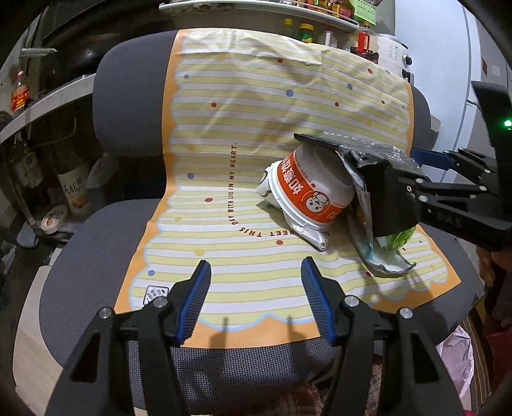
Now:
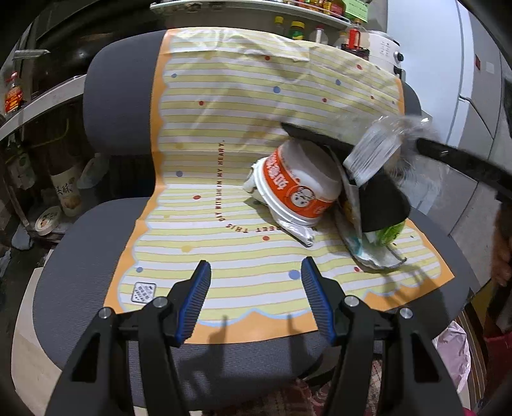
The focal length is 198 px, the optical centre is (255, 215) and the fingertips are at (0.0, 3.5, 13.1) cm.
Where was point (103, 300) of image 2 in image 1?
[113, 303]
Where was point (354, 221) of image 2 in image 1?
[365, 226]
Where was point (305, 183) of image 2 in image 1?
[319, 188]
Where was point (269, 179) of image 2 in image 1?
[283, 183]
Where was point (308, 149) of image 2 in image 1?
[323, 154]
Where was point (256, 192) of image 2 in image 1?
[270, 196]
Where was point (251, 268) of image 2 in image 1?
[264, 273]
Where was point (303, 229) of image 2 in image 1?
[316, 234]
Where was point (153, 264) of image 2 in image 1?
[165, 267]
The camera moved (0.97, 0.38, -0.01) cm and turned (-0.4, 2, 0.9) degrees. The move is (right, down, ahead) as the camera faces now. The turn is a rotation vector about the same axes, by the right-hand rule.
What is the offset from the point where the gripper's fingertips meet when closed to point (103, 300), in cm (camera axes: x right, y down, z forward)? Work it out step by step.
Same point in image 1: (113, 303)
Lens distortion: too large to triangulate
Depth: about 16.9 cm
Right of the camera: about -18.4 cm
Down from the camera: about 10.2 cm
Offset = (right, down, depth) - fingertips = (-18.4, 10.2, 16.9) - (0.0, 3.5, 13.1) = (-18.4, 6.7, 3.8) cm
Between the fingers? no
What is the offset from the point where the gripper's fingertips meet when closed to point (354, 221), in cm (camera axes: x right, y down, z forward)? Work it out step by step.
Same point in image 1: (365, 226)
Lens distortion: too large to triangulate
Depth: about 26.1 cm
Right of the camera: about 14.3 cm
Down from the camera: about 0.8 cm
Offset = (right, down, depth) - fingertips = (14.3, 0.8, 26.1) - (0.0, 3.5, 13.1) = (14.3, -2.7, 13.0) cm
Between the fingers? no
